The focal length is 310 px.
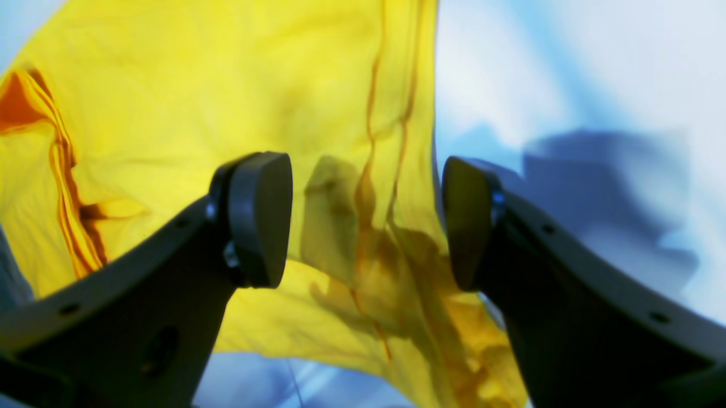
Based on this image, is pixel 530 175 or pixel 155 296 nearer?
pixel 155 296

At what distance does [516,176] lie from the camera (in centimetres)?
11.2

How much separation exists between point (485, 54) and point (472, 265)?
71 mm

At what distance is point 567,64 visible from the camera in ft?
0.317

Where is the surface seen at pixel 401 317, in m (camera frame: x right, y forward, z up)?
(0.018, 0.150, -0.055)

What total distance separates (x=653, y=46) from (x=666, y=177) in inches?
1.53

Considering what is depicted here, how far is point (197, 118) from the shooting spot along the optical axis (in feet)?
0.485

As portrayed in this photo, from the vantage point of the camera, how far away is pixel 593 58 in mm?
93

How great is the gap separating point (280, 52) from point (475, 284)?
0.123 metres

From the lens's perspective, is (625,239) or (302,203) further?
(302,203)

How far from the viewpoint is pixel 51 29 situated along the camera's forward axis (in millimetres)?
186

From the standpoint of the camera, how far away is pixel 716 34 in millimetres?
81

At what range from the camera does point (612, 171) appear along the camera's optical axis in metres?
0.099

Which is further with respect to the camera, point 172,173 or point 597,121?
point 172,173

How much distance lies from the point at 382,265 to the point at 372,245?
1.1 cm

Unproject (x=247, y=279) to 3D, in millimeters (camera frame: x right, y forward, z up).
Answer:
(-34, 91, -22)

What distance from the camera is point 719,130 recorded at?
0.281ft

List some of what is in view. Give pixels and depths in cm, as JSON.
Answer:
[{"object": "shirt", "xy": [169, 84], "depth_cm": 16.1}]
